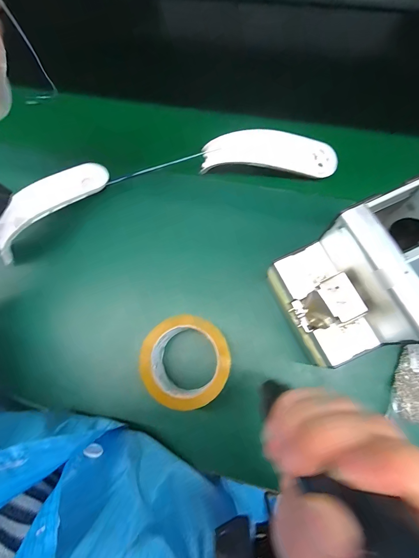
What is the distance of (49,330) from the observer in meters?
0.415

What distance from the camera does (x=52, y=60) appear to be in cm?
69.4

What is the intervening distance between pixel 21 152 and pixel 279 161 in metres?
0.447

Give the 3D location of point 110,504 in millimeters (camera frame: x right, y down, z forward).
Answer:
(-78, 177, 215)

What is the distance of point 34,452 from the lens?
0.688ft

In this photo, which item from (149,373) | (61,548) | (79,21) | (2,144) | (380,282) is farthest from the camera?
(79,21)

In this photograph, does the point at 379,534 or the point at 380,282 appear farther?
the point at 380,282

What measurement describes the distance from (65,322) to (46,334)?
0.031 metres

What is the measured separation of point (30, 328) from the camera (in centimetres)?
40.9

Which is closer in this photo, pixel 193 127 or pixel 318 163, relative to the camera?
pixel 318 163

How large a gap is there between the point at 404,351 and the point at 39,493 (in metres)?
0.402

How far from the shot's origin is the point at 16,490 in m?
0.193

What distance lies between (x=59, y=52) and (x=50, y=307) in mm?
675

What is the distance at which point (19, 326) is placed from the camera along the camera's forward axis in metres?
0.405

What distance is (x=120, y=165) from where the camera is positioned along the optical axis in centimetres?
53.7

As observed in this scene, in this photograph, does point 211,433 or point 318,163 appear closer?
point 211,433

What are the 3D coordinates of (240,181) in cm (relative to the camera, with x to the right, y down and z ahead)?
(4.7, -14.8, 41.4)

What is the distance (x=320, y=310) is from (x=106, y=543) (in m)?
0.253

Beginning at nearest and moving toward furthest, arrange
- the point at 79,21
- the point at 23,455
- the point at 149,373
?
1. the point at 23,455
2. the point at 149,373
3. the point at 79,21

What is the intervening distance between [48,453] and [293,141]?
0.449 m

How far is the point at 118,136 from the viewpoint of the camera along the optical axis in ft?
1.680

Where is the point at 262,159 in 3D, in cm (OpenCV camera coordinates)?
(7.8, -17.6, 40.2)

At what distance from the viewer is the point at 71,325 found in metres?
0.424
